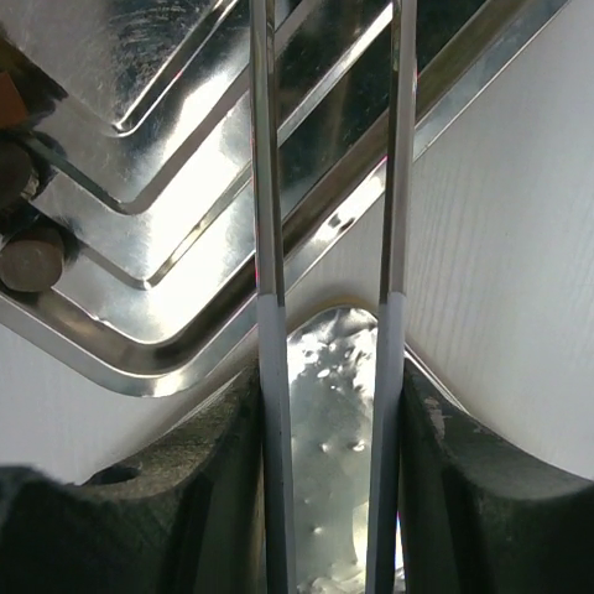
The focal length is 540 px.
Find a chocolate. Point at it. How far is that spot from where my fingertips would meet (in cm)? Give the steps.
Where the fingertips would meet: at (333, 366), depth: about 14.9 cm
Chocolate: at (31, 259), depth: about 19.8 cm
Ahead = object depth - fingertip depth = 19.8 - 14.9 = 4.9 cm
Right of the fingertips: about -11.3 cm
Down from the fingertips: about -3.3 cm
Total distance = sqrt(ahead^2 + right^2 + down^2) = sqrt(4.9^2 + (-11.3)^2 + (-3.3)^2) = 12.8 cm
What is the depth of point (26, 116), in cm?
18.2
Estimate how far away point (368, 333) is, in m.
0.239
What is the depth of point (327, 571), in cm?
29.8
